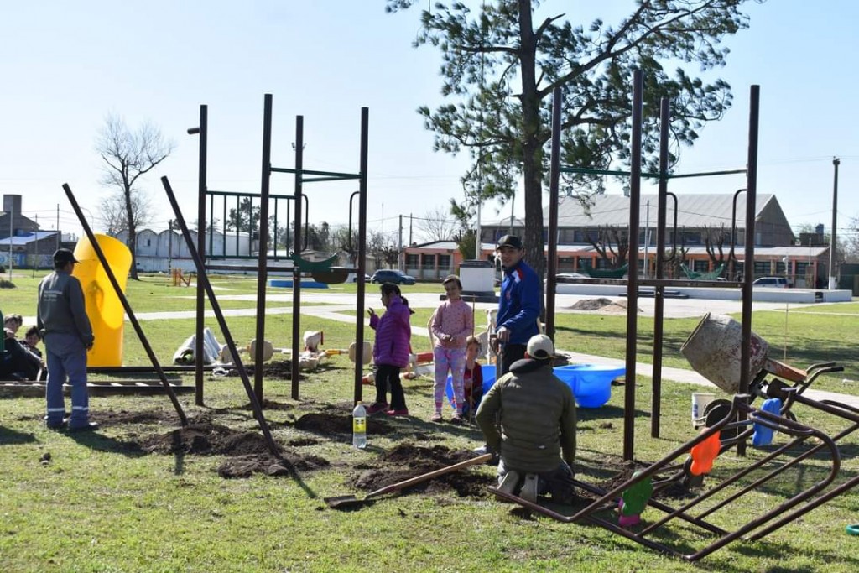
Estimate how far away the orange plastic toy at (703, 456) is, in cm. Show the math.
Endpoints: (719, 432), (692, 475)
Real size ≈ 28.3 cm
Size in the image = √((719 − 692)² + (475 − 432)²) = 51 px
Focal length ≈ 930 px
Distance = focal length × real size / size in the image = 930 × 28.3 / 51 = 516.1 cm
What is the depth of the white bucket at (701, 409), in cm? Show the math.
Endpoints: (700, 392), (699, 429)
Real size ≈ 39.3 cm
Size in the image = √((700 − 699)² + (429 − 392)²) = 37 px
Distance = focal length × real size / size in the image = 930 × 39.3 / 37 = 987.8 cm
